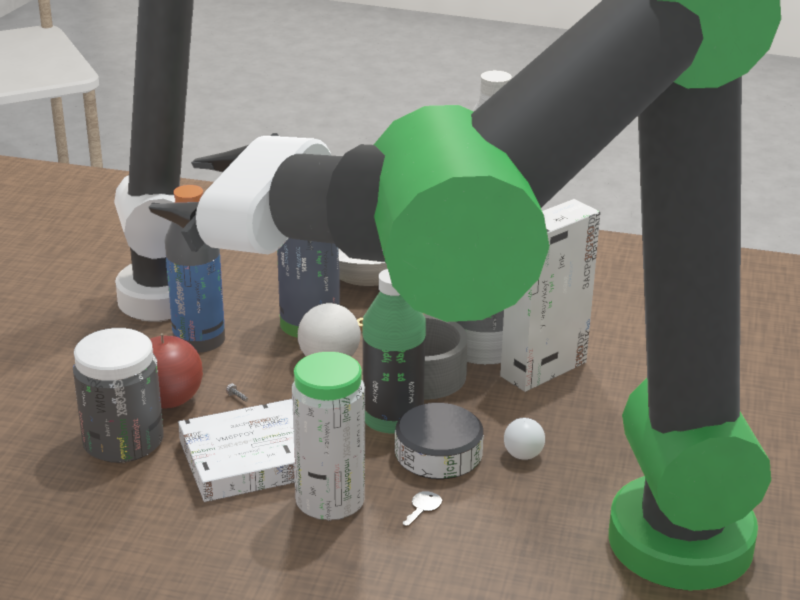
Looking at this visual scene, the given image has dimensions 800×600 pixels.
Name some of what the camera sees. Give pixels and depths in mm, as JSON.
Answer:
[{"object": "jar", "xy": [118, 395], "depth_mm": 1284}]

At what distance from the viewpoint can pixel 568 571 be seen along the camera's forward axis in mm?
1202

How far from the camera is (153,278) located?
154.6 cm

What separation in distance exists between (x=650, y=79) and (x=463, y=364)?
0.583 m

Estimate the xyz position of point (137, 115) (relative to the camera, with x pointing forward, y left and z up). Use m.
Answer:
(1.461, 0.278, 0.195)

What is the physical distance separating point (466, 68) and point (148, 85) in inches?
123.35

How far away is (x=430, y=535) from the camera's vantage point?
124.1cm

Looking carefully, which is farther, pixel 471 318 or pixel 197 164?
pixel 197 164

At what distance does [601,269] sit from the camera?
1.671 m

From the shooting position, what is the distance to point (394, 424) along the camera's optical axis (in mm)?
1370

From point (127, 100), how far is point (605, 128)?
3.517 meters

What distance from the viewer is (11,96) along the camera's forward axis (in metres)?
3.057

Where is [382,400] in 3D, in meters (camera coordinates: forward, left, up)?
(1.357, 0.017, -0.099)

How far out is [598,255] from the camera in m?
1.702

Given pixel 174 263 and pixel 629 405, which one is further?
pixel 174 263

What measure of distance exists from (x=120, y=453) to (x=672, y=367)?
0.537 metres

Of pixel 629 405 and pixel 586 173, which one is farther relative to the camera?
pixel 586 173

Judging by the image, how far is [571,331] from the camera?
4.758 feet
